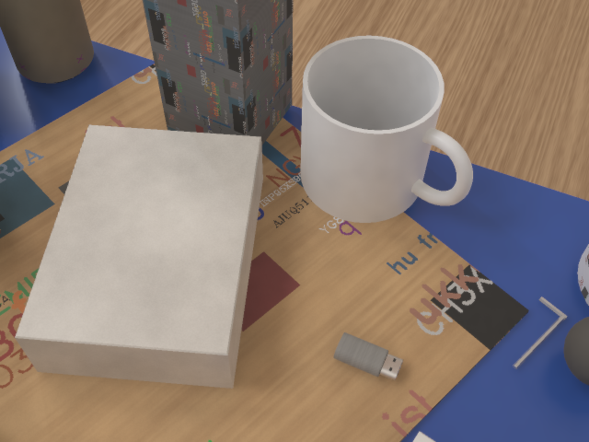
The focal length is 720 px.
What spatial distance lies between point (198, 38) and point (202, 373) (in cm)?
20.5

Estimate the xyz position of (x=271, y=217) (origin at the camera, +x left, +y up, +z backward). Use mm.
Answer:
(16, 2, -499)

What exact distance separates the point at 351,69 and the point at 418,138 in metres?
0.084

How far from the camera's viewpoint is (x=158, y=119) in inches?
21.78

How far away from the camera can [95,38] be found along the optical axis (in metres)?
1.670

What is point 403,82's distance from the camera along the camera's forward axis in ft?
1.620

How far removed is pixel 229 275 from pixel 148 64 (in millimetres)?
252

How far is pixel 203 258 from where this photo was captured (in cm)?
42.4

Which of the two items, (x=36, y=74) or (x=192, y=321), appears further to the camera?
(x=36, y=74)

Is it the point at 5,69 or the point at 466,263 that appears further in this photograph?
the point at 5,69

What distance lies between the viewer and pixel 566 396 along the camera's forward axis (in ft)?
1.401

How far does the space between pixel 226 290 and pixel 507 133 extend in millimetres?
1215

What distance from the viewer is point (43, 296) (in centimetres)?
40.8

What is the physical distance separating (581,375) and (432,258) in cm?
11.8

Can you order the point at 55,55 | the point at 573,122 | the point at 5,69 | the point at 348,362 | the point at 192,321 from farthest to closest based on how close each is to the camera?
the point at 573,122
the point at 5,69
the point at 55,55
the point at 348,362
the point at 192,321

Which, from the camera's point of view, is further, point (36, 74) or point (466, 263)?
point (36, 74)

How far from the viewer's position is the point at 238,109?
1.586 ft

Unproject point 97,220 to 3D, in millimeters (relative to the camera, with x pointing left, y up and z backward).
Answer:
(121, 0, -439)

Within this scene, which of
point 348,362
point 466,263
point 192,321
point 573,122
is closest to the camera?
point 192,321

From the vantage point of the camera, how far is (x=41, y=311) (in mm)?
402

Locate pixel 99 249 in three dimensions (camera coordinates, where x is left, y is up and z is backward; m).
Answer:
(0.116, -0.017, -0.427)

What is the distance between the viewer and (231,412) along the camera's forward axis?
1.367 ft

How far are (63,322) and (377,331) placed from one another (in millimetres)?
187
